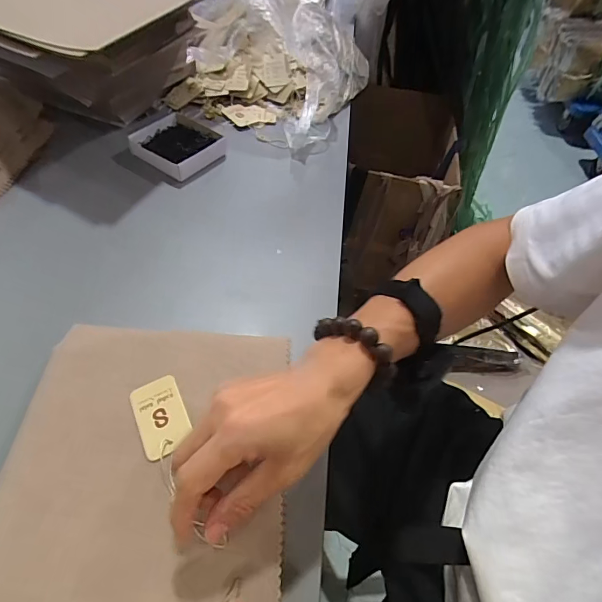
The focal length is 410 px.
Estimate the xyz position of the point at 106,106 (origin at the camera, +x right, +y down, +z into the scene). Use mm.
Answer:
(-298, -297, 610)

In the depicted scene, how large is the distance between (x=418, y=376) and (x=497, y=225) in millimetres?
150

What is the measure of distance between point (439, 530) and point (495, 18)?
3.593 ft

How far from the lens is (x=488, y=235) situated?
36.1 cm

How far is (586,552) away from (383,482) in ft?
0.647

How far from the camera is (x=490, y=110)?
114.2 centimetres

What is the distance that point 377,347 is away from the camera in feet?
0.982

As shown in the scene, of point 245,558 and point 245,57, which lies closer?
point 245,558

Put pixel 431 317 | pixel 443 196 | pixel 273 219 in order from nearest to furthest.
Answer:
pixel 431 317
pixel 273 219
pixel 443 196

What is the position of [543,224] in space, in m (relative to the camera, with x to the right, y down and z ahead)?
(0.188, -0.060, 0.328)

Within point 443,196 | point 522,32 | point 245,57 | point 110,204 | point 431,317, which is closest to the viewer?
point 431,317

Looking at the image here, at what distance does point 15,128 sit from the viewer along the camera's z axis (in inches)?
21.94

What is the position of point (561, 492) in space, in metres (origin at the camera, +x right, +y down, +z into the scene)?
(0.174, 0.128, 0.286)

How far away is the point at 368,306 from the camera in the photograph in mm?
338

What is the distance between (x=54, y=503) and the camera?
30.1cm

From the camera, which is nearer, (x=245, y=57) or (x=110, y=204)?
(x=110, y=204)

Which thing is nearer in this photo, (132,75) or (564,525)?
(564,525)

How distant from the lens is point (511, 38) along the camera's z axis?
40.07 inches

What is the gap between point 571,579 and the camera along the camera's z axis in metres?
0.268

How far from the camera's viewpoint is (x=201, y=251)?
54.7 centimetres

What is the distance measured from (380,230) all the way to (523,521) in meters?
0.782

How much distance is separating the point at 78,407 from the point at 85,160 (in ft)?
1.303

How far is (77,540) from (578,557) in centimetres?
33.6
